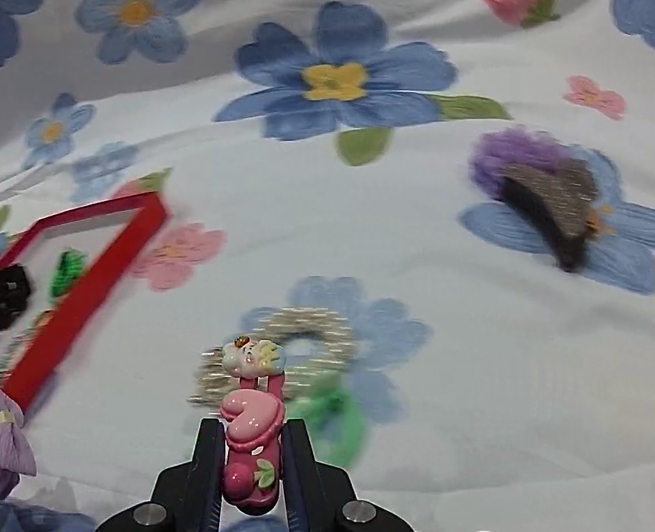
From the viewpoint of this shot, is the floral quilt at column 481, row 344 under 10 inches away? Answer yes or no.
yes
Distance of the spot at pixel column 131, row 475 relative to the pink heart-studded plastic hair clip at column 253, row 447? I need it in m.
0.113 meters or so.
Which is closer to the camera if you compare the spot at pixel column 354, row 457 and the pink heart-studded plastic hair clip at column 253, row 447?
The closer one is the pink heart-studded plastic hair clip at column 253, row 447.
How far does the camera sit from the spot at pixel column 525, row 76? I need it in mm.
Roughly 434 millimeters.
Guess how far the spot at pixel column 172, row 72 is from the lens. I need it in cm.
The camera is 52.5 centimeters from the spot at pixel column 172, row 72.
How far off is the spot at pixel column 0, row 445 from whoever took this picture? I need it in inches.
About 4.6 inches from the camera.
